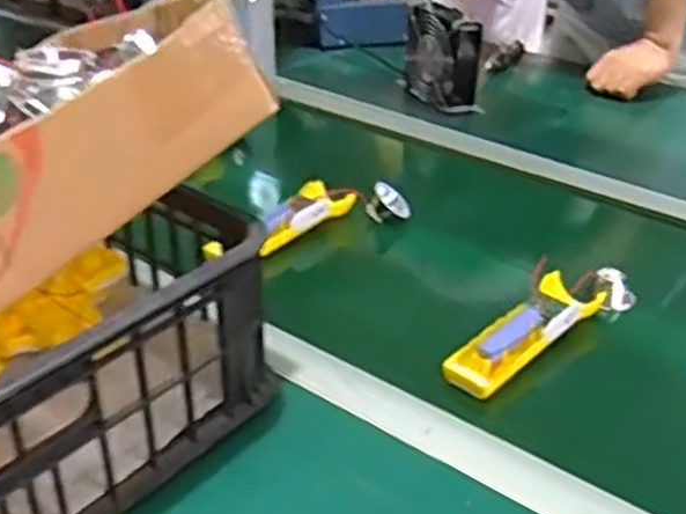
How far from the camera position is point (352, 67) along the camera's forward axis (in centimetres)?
121.5

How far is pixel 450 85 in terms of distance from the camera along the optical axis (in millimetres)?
1075

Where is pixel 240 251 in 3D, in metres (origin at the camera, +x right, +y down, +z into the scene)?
(-0.065, -0.003, 0.548)

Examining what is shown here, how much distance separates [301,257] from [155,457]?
32.6 cm

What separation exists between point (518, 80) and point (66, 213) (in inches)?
35.76

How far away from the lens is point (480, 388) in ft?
2.11

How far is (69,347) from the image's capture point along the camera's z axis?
0.47 m

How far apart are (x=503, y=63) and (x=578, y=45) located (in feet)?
0.88

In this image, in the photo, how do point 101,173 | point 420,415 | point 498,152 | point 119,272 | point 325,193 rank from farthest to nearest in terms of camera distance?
point 498,152, point 325,193, point 119,272, point 420,415, point 101,173

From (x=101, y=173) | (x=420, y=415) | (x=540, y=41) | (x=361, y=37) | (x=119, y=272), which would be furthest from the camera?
(x=540, y=41)

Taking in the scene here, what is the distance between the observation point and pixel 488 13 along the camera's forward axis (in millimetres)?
1629

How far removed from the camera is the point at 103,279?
68.6 centimetres

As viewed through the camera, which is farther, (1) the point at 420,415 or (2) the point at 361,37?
(2) the point at 361,37

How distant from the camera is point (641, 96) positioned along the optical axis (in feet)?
3.81

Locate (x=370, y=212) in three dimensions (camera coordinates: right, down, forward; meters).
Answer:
(0.028, -0.045, 0.865)

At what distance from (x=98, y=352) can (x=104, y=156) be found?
11.3 centimetres

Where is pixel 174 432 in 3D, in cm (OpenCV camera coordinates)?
(-11.1, 11.6, 57.9)

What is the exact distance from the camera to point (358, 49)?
1.27 m

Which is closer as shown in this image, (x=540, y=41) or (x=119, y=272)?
(x=119, y=272)

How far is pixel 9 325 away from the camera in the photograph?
2.072 feet

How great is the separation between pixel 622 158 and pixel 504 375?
0.65 meters

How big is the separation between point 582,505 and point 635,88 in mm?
765

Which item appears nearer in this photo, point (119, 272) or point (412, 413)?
point (412, 413)
